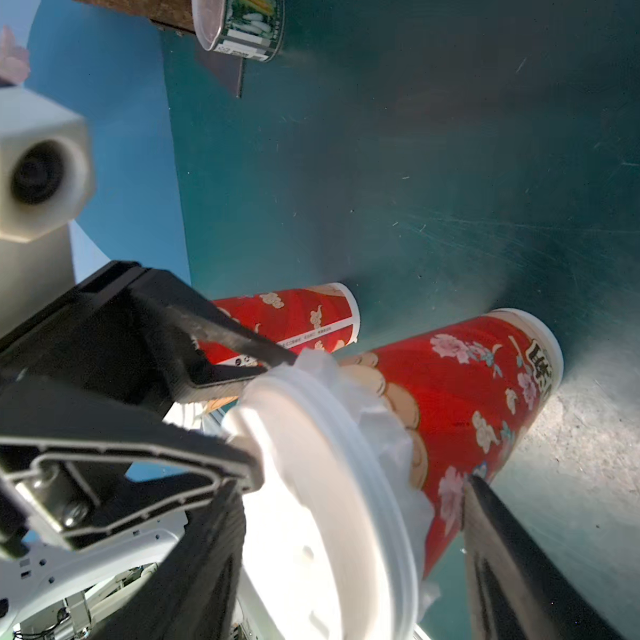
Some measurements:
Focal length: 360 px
The gap from the gripper tips to the small can near (239,28) is around 38.6 cm.
The z-distance from the camera to the white lid near (328,561) is 9.7 cm.
To be in line with the white lid near (328,561), the fingertips should slide 0.5 cm to the left.
According to the wrist camera, the white lid near (328,561) sits relative to the claw's center line at 1.4 cm down.
